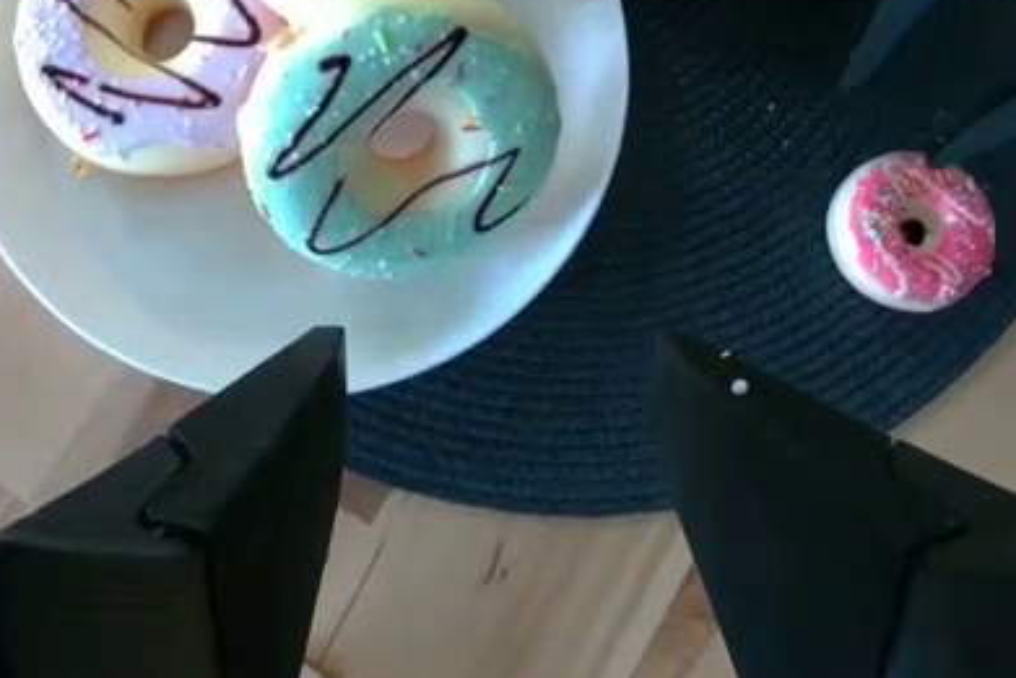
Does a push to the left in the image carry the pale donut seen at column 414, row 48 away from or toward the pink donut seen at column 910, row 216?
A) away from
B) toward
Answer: A)
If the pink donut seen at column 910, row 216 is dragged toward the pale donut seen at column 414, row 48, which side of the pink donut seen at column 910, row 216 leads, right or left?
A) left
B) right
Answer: A)
